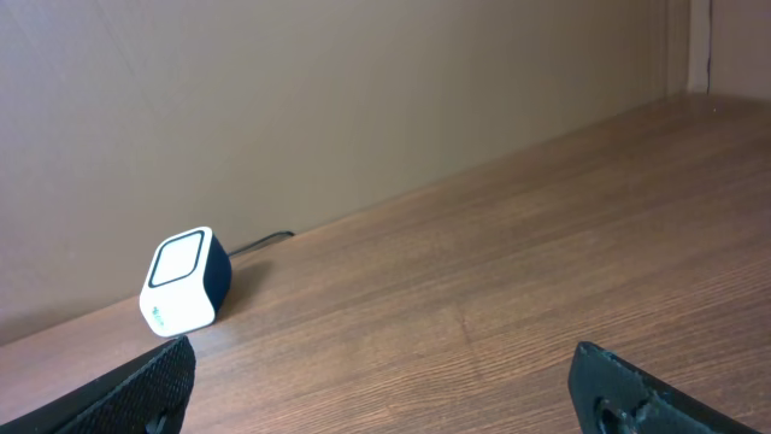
State the lateral offset of the white cube scanner at (186,288) with respect to the gripper tips. Report lengths in inches. Format: JSON Use signs: + is left.
Answer: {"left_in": 9}
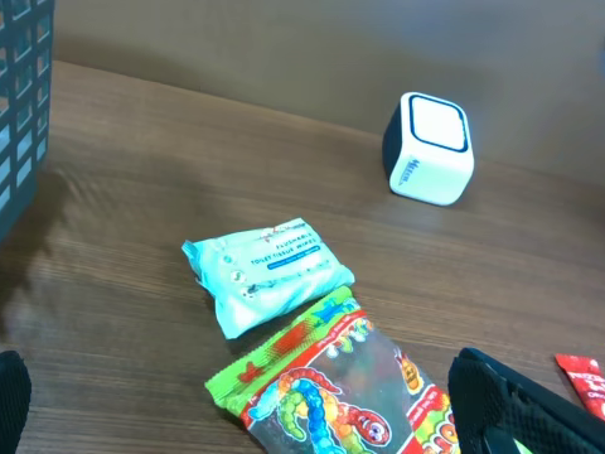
State the lateral offset of the red Nescafe coffee stick at (581,367) with respect to the gripper tips. Report lengths in inches. Format: JSON Positive means left.
Answer: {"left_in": -11}
